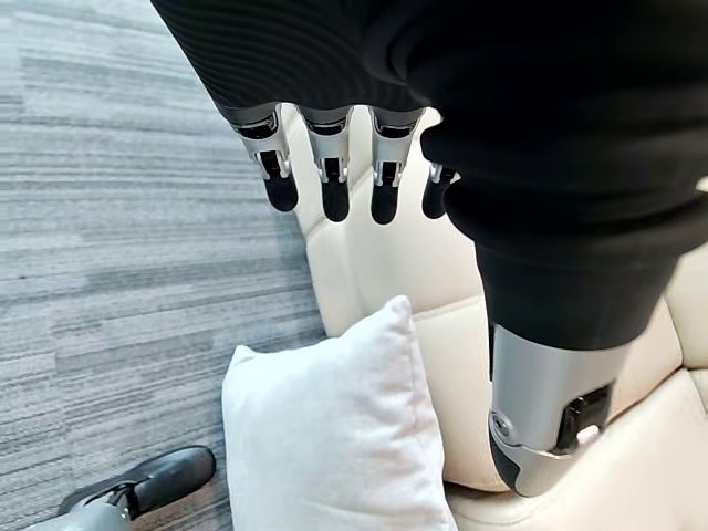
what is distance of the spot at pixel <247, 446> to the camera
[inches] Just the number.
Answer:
18.2
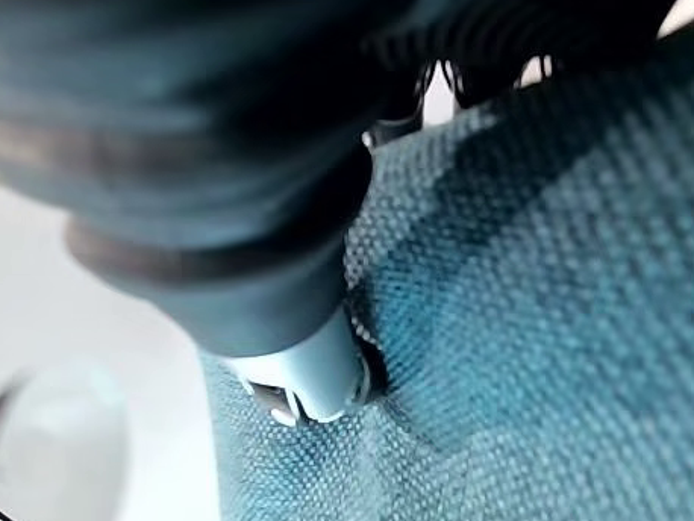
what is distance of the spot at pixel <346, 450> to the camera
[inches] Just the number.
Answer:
4.5
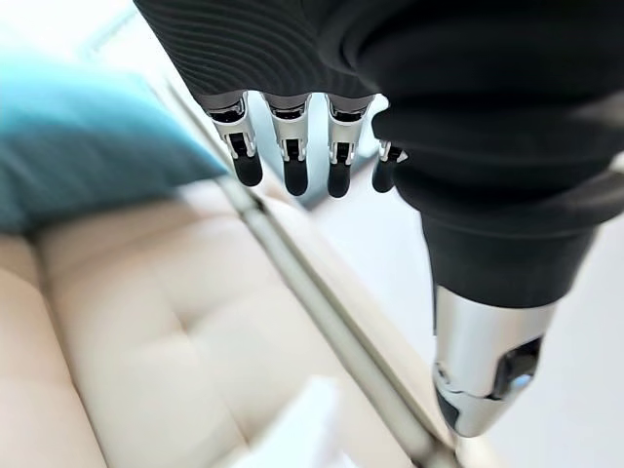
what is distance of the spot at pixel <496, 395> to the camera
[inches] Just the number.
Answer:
2.8
